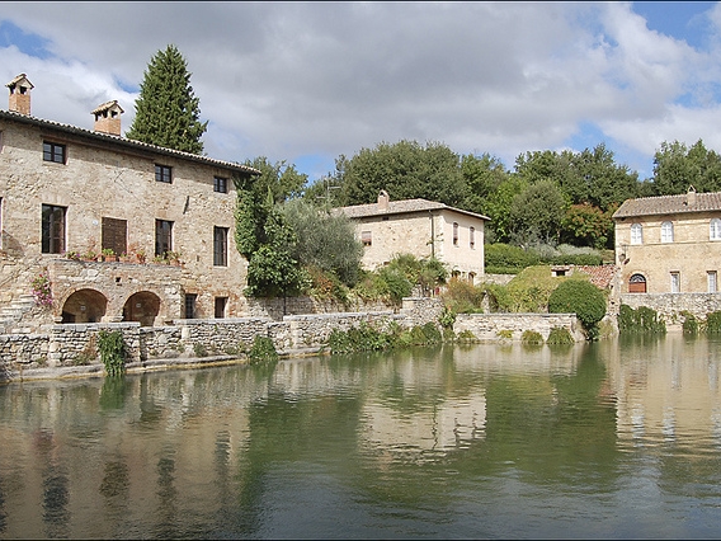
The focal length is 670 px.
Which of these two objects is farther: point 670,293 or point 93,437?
point 670,293

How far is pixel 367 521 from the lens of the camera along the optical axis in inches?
277

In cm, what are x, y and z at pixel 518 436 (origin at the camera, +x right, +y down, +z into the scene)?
(251, 263, 1073)

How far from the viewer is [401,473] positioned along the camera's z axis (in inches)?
344

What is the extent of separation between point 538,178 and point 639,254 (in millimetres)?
17518

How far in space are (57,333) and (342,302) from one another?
14.3 metres

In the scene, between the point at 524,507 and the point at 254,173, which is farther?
the point at 254,173

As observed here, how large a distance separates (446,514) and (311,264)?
23.8 m

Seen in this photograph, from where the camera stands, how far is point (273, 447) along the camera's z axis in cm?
1010

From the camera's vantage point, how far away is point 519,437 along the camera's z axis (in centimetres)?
1064

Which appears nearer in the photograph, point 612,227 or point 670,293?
point 670,293

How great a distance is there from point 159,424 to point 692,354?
18893 millimetres

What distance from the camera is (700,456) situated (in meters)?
8.85

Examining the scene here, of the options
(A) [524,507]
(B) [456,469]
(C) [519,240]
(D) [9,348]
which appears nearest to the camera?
(A) [524,507]

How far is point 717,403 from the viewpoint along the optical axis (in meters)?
12.4

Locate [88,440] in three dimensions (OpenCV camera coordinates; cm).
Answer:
(-428, 266, 1044)

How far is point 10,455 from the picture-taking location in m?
9.43

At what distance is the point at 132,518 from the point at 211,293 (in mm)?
18727

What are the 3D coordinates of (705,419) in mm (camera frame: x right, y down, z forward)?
(5566, 2410, 10985)

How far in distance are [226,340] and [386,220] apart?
19262mm

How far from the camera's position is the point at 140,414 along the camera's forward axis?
1257 centimetres

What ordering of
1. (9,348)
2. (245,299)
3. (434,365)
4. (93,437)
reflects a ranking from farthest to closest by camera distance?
(245,299) → (434,365) → (9,348) → (93,437)

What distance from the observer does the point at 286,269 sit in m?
26.7
